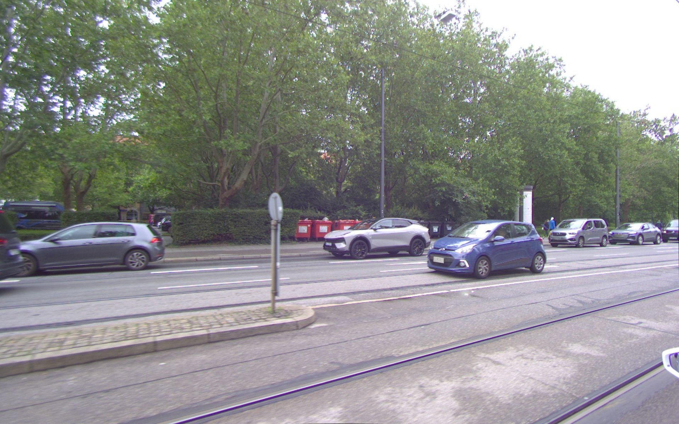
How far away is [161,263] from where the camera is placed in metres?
11.6

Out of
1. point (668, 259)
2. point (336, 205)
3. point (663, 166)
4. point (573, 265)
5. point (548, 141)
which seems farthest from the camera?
point (663, 166)

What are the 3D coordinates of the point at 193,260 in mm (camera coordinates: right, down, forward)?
(-5332, 1595, 12510)

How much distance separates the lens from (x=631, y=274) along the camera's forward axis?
369 inches

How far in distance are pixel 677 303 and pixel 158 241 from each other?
12593 millimetres

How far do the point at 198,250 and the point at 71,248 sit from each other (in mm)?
5348

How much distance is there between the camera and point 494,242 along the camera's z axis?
931cm

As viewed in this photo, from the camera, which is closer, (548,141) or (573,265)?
(573,265)

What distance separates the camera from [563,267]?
35.1 ft

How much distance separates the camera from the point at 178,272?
9.28m

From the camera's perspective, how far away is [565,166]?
35825mm

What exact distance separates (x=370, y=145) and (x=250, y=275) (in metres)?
17.1

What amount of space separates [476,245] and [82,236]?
35.7ft

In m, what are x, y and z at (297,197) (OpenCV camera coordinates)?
(-3.42, -1.26, 26.62)

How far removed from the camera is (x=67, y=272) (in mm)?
9586

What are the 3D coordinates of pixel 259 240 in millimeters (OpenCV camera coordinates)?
(-4591, 1383, 19305)

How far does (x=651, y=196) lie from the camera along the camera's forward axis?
54956 mm

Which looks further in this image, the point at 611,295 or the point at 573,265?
the point at 573,265

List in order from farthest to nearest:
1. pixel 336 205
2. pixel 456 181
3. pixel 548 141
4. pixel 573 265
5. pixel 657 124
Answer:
pixel 657 124 > pixel 548 141 > pixel 456 181 > pixel 336 205 > pixel 573 265

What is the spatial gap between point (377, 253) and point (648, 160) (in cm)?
5632

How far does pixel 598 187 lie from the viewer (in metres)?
43.0

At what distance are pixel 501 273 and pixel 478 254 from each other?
1.16 meters

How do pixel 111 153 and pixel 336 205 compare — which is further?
pixel 336 205
